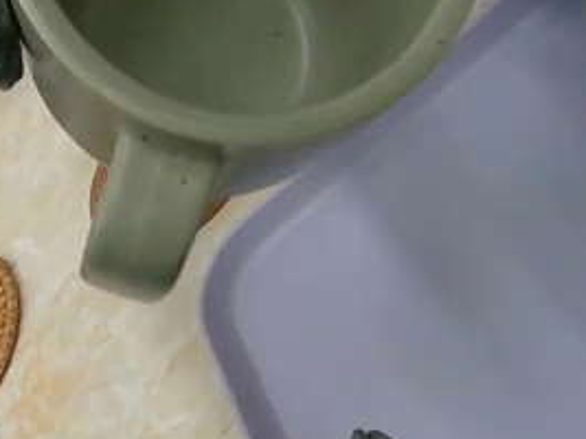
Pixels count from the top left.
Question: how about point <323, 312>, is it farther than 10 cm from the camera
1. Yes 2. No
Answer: 1.

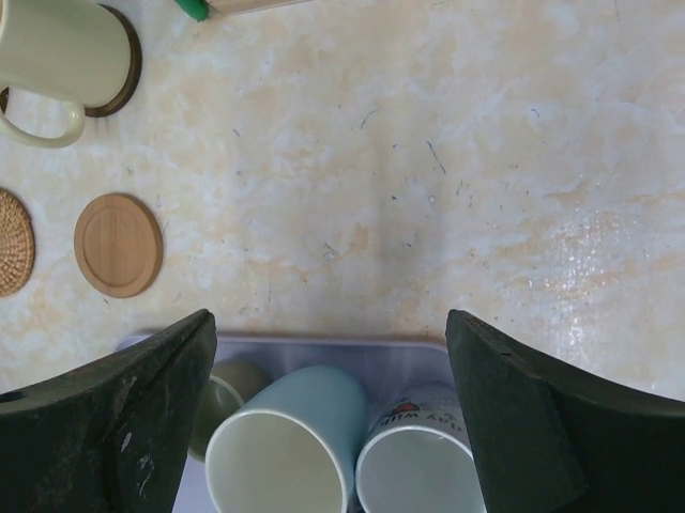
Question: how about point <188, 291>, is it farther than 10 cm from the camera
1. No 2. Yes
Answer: 2.

